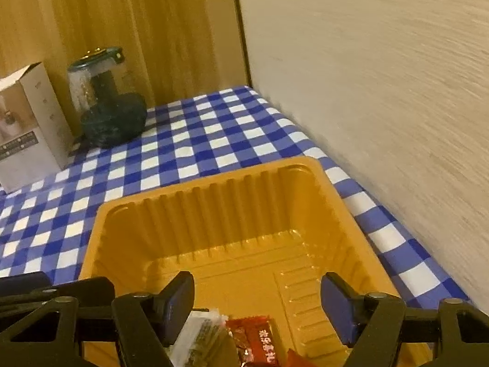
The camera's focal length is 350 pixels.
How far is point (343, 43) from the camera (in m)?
0.324
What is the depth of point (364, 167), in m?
0.364
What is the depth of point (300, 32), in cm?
40.9
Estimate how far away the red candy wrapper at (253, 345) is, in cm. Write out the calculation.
Physical span ≈ 2.6 cm
Edges: (237, 350), (274, 341)
Span in the image = √((274 − 237)² + (350 − 341)²) = 38 px
Depth = focal length × physical span ÷ span in the image = 350 × 2.6 ÷ 38 = 23.9 cm
